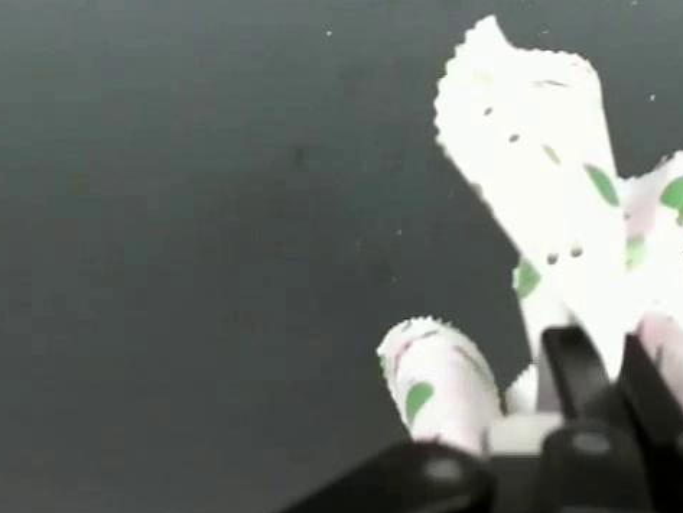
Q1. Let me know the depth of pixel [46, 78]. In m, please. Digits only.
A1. 0.445

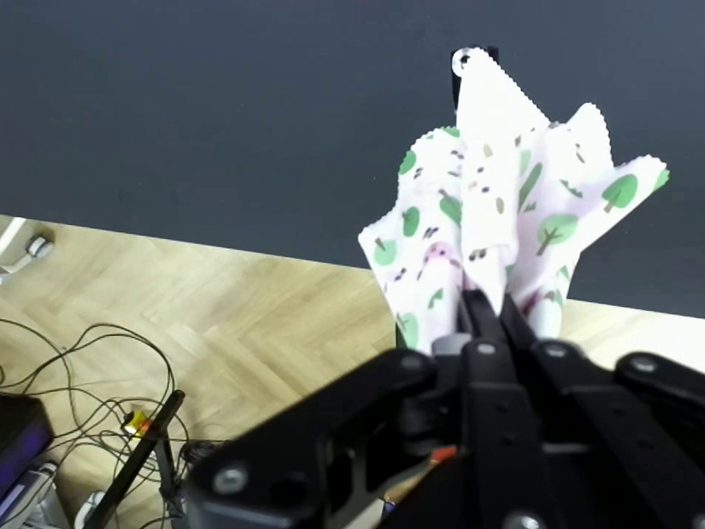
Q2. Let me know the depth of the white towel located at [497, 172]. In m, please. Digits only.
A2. 0.167

